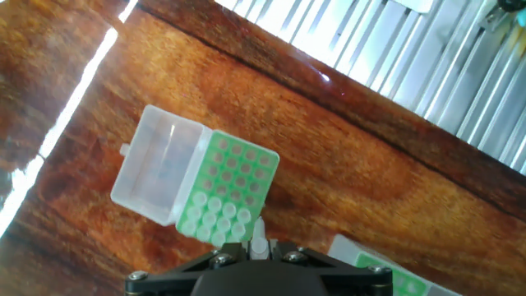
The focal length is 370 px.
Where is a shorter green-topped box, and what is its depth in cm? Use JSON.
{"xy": [196, 176], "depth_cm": 43.1}
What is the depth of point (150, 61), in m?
0.568
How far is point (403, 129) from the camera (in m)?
0.586
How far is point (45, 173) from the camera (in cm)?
55.4
